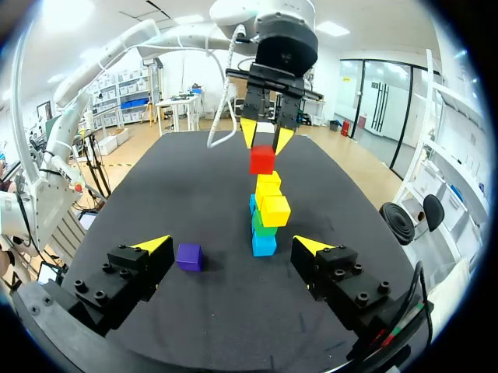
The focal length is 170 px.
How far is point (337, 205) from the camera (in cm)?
33.1
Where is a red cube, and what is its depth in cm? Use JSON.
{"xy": [261, 153], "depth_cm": 20.2}
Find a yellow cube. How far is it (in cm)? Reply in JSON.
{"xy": [275, 210], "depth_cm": 19.3}
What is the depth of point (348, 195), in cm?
36.3
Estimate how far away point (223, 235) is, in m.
0.263
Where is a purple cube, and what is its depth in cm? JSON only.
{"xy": [189, 258], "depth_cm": 19.1}
